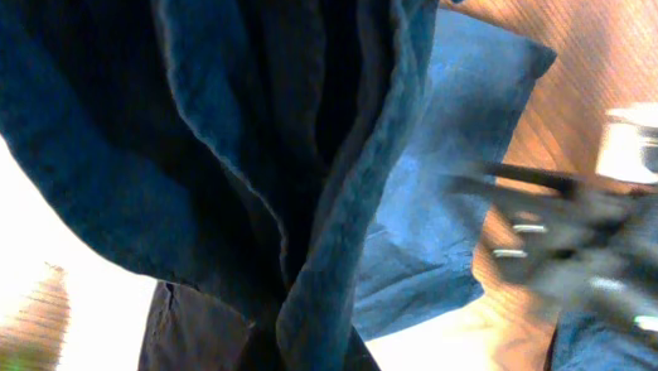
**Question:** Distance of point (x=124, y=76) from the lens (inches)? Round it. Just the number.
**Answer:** 8

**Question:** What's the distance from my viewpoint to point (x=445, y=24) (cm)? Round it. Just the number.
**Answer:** 32

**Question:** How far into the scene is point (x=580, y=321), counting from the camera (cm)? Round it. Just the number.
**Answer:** 57

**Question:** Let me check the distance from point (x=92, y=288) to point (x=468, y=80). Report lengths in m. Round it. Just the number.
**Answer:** 0.33

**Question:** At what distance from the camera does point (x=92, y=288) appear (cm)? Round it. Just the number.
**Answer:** 27

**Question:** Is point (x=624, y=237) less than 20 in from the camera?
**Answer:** yes

